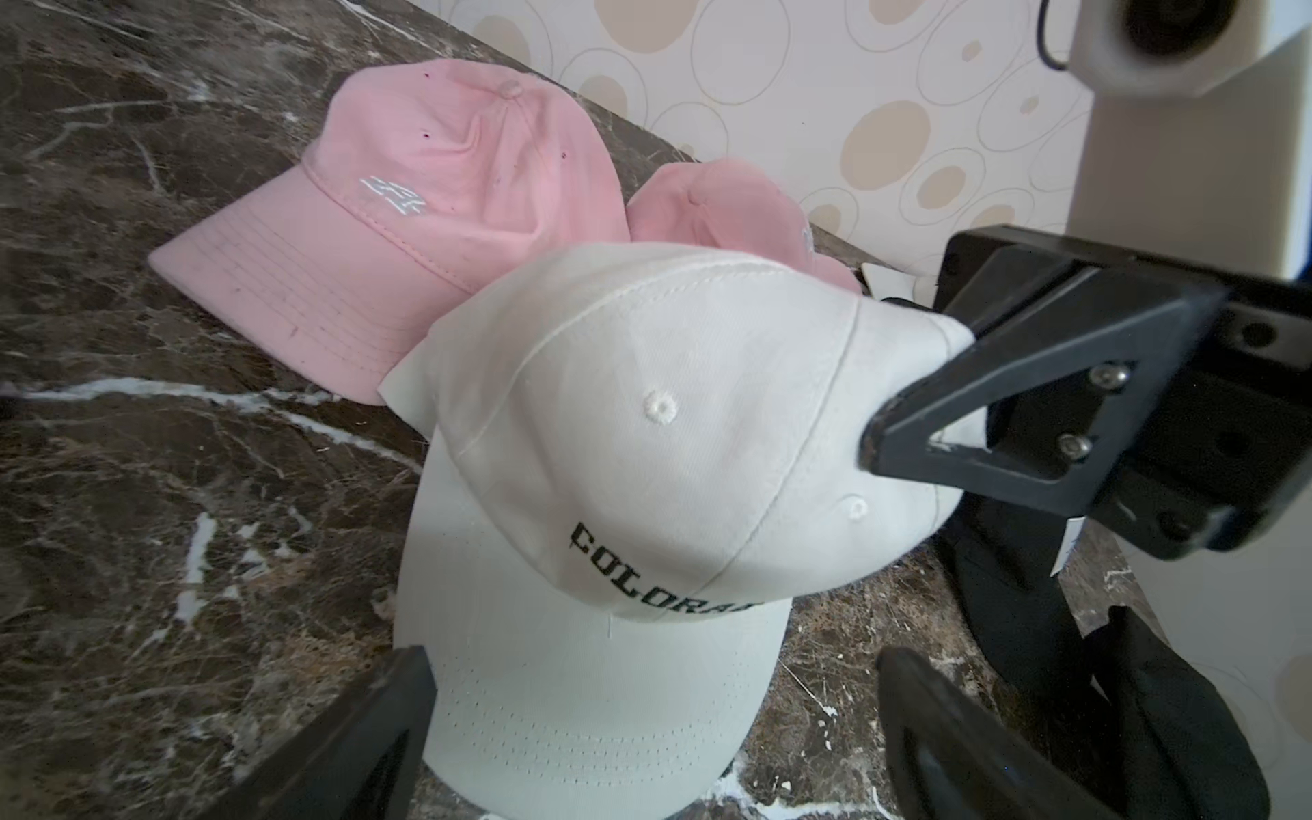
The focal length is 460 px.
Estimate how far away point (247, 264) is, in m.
0.197
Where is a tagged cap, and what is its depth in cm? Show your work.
Pixel: (453, 175)
Endpoints: (234, 327), (574, 101)
Span in pixels = √((574 - 234)² + (327 - 101)²) = 408 px
Physical span ≈ 21.9 cm
Distance = focal length × physical span / span in pixels = 460 × 21.9 / 408 = 24.7 cm
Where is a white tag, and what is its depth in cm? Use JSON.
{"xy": [1063, 553], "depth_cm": 37.6}
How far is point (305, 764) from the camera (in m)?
0.064
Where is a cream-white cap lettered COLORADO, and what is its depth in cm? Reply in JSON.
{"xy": [644, 397], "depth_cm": 11.1}
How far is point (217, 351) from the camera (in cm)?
21.6
